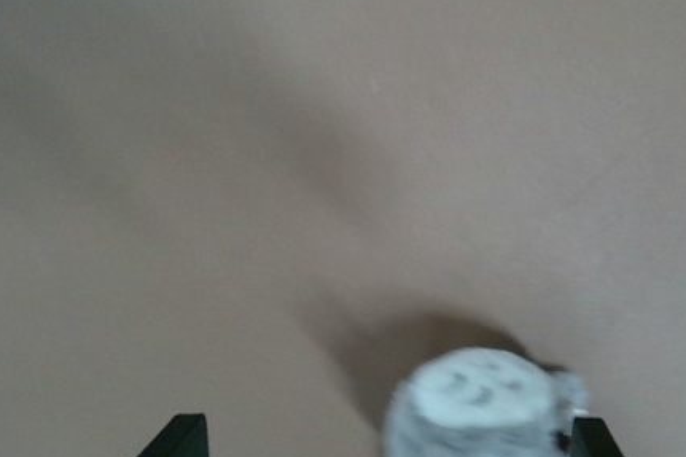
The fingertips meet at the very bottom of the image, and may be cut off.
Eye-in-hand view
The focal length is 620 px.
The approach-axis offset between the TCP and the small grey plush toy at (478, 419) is 3 inches.
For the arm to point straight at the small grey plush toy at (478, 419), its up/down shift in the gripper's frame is 1 inch down.
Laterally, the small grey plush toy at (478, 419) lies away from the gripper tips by 1 inch to the right.
